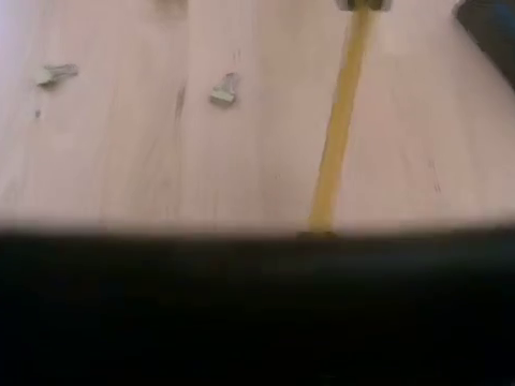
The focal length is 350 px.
The side offset from the fingertips to the small scrap located at (222, 97) works out to 1.8 inches left.
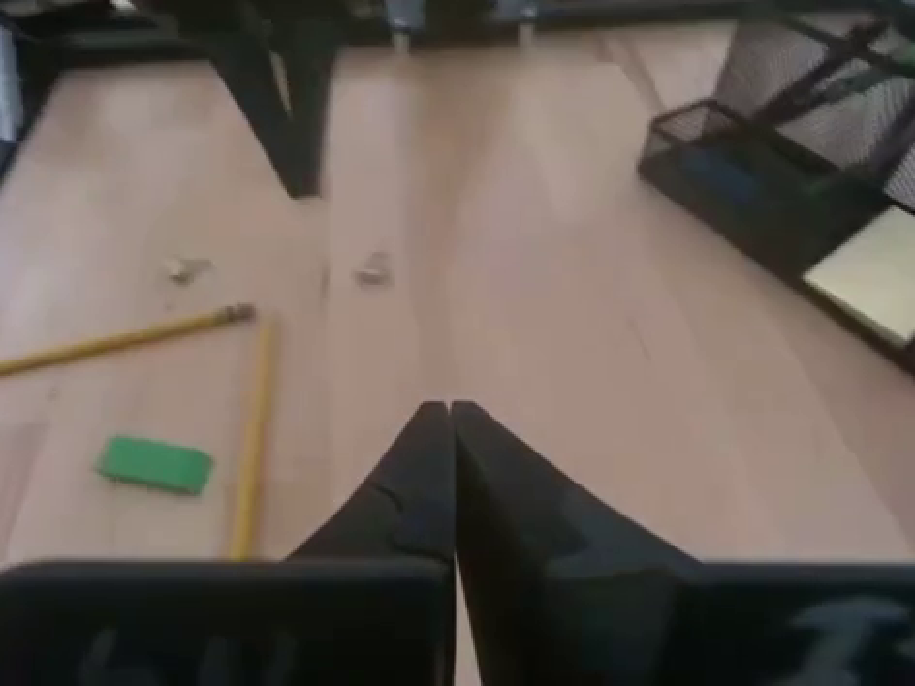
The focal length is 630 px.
The side offset from the fingertips to the small green block works out to 4.9 inches left.
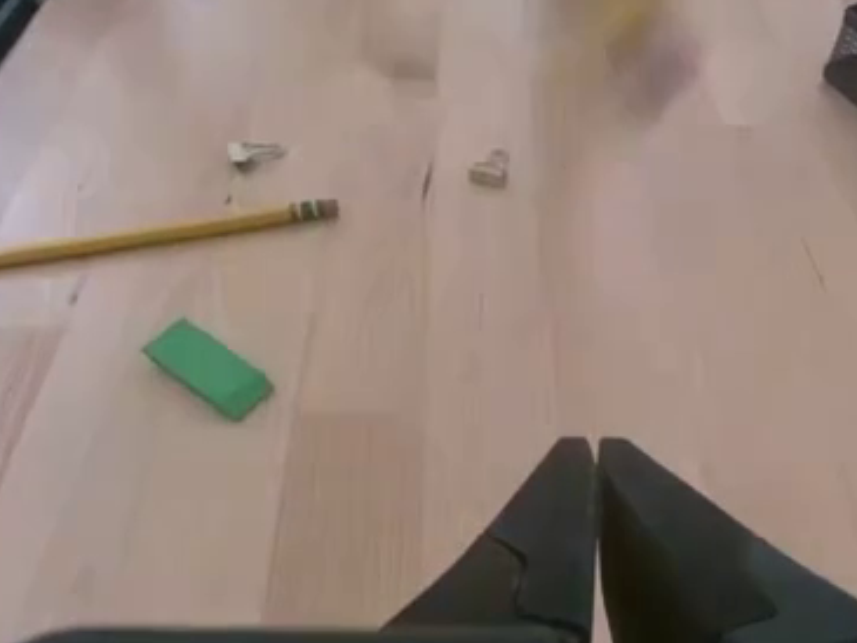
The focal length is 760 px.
The side offset from the fingertips to the green block works out to 5.2 inches left.
